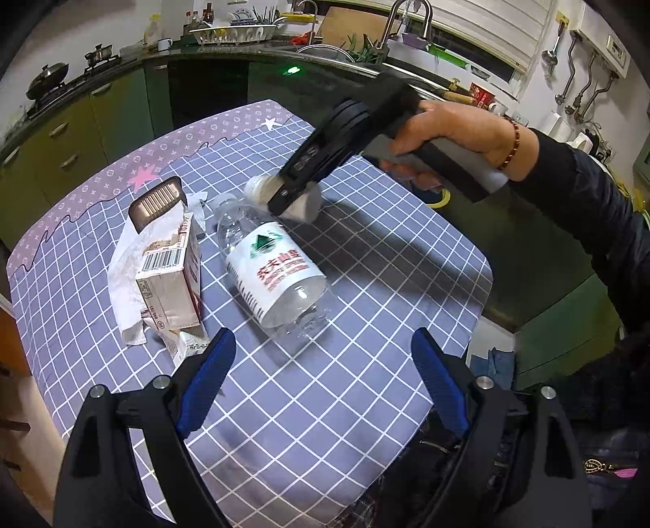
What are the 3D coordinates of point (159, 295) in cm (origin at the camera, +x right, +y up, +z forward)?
(-11.1, -2.1, 14.3)

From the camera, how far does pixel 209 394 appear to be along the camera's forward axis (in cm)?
8.0

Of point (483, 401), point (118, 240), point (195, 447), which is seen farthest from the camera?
point (118, 240)

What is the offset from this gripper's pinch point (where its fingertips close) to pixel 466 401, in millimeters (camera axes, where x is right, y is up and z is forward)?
(48, -10, -67)

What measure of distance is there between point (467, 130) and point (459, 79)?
118.3 cm

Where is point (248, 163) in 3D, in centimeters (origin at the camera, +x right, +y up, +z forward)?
(-11.7, 16.0, 35.6)

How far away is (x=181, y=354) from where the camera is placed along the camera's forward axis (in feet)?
0.547

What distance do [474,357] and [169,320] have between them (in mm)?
1261

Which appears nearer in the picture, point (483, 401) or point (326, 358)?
point (483, 401)

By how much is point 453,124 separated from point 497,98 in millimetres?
1203

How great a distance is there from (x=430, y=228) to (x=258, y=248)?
263mm

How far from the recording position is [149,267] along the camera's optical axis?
0.139 metres

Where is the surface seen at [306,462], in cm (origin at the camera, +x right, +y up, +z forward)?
(-1.4, -16.3, 16.0)

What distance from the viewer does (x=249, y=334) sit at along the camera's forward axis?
21.7 centimetres

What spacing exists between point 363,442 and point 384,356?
86 mm

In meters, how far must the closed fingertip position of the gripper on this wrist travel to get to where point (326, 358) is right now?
0.100

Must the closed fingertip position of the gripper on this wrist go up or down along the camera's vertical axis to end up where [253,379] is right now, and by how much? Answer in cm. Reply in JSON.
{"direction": "down", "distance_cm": 6.4}

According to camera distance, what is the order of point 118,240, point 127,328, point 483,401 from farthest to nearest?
point 118,240 > point 127,328 > point 483,401

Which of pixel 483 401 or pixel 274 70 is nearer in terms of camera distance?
pixel 483 401

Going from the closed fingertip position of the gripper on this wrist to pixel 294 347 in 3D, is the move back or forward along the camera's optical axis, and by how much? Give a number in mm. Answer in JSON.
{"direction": "forward", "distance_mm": 88}

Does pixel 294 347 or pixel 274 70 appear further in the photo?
pixel 274 70

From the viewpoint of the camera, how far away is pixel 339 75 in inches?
25.74

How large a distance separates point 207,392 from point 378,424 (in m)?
0.172

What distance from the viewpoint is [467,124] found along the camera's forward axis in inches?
5.76

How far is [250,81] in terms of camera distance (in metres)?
0.785

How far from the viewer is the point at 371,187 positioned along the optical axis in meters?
0.372

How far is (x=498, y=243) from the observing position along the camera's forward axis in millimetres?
817
